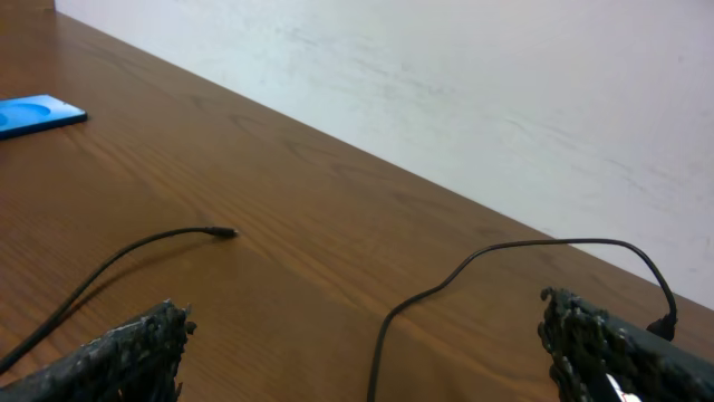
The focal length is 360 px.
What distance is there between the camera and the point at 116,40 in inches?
30.62

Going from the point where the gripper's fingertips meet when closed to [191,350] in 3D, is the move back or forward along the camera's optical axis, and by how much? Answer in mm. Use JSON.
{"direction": "forward", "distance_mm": 161}

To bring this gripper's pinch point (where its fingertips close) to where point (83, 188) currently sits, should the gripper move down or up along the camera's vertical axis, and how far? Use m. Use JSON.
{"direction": "up", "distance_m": 0.046}

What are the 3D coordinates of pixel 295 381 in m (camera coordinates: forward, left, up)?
(0.258, 0.042, -0.130)

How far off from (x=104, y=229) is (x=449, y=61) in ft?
1.58

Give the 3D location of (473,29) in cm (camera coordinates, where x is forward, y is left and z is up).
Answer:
(50.5, -16.8, 23.8)

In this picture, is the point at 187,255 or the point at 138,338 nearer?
the point at 138,338

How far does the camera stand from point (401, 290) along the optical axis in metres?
0.37

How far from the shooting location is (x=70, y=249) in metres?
0.30

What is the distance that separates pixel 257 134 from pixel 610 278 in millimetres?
571

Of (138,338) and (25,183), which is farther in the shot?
(25,183)

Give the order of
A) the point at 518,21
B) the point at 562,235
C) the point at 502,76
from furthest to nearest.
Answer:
the point at 562,235, the point at 502,76, the point at 518,21

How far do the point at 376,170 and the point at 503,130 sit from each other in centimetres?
20.3

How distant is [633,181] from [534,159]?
0.13 metres

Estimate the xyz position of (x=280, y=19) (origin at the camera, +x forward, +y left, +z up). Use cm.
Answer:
(62.0, 12.6, 30.9)

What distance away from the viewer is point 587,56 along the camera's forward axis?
46.2cm

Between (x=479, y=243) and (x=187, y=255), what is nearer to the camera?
(x=187, y=255)

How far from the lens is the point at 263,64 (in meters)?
0.67

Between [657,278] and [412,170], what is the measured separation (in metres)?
0.39

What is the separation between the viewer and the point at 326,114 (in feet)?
2.13

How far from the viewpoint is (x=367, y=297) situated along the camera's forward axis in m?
0.35

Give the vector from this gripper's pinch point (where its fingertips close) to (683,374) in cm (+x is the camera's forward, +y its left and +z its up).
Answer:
(-3.6, -5.4, 0.6)

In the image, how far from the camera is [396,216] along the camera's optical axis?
0.49 meters

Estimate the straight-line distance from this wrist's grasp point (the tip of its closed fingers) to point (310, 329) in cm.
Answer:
22.0

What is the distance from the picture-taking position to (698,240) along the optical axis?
0.48 metres

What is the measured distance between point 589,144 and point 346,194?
0.34 m

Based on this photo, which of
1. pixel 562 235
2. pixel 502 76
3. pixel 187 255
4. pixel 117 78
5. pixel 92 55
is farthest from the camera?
pixel 92 55
